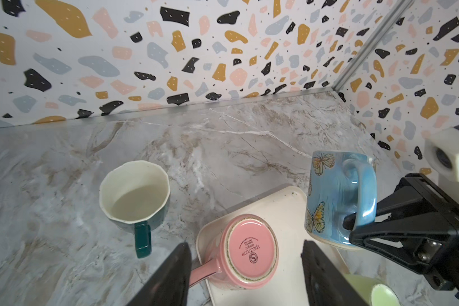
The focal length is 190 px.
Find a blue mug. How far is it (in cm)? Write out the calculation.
Location: (330, 190)
Endpoints: (307, 195), (376, 203)
Apparent span = √((376 − 307)² + (203 − 195)²) = 69 px
Real span ≈ 8.8 cm
Depth = focal length × real span / apparent span = 190 × 8.8 / 69 = 24.2 cm
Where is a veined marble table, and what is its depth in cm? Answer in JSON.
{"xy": [215, 144], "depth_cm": 46.5}
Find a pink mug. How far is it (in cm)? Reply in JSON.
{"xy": [251, 253], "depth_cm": 25.4}
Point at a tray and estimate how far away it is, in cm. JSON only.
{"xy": [285, 202], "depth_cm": 44.0}
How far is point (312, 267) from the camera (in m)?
0.078
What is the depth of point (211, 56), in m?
0.449
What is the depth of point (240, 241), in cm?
25.6
